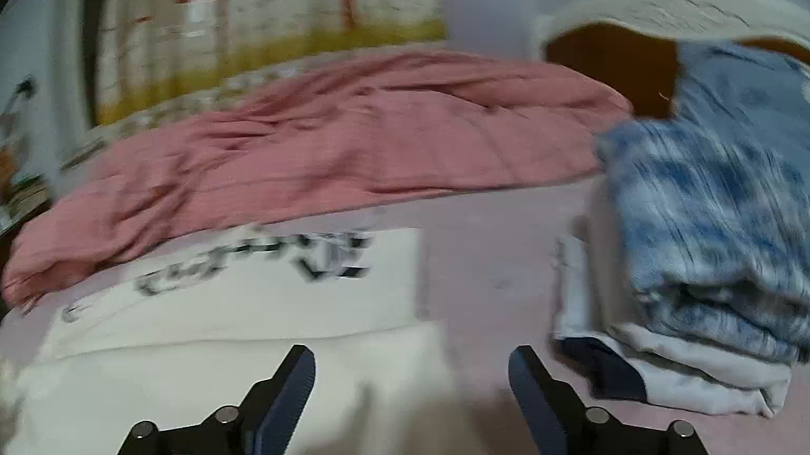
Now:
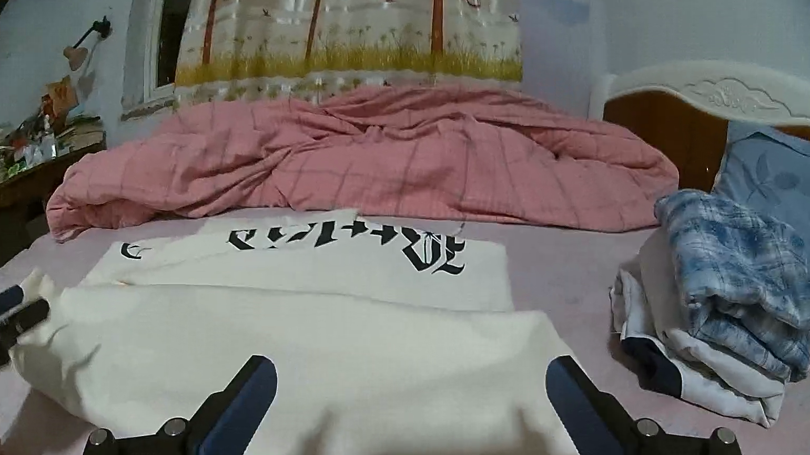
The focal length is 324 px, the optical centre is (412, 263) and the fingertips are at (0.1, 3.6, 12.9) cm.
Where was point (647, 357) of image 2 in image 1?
[592, 361]
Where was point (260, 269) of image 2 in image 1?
[161, 316]
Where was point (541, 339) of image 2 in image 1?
[423, 368]
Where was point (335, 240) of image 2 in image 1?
[227, 268]
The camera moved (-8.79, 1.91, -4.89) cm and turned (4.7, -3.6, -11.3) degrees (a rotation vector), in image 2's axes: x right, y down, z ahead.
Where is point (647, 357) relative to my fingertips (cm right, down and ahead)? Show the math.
Same point in image 1: (592, 361)
Lens distortion: too large to triangulate
Depth ≈ 21.1 cm
Right of the camera ≈ 19.7 cm
Down from the camera ≈ 7.9 cm
Offset = (right, down, depth) - fingertips = (19.7, 7.9, 21.1) - (0.1, 3.6, 12.9) = (19.6, 4.3, 8.2) cm
Would closing now pinch that exact spot? no
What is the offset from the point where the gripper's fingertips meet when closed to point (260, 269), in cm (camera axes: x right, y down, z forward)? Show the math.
Same point in image 1: (161, 316)
Lens distortion: too large to triangulate
Depth ≈ 30.0 cm
Right of the camera ≈ -15.3 cm
Down from the camera ≈ 0.6 cm
Offset = (right, down, depth) - fingertips = (-15.3, 0.6, 30.0) - (0.1, 3.6, 12.9) = (-15.4, -3.0, 17.1) cm
Would closing now pinch that exact spot? no
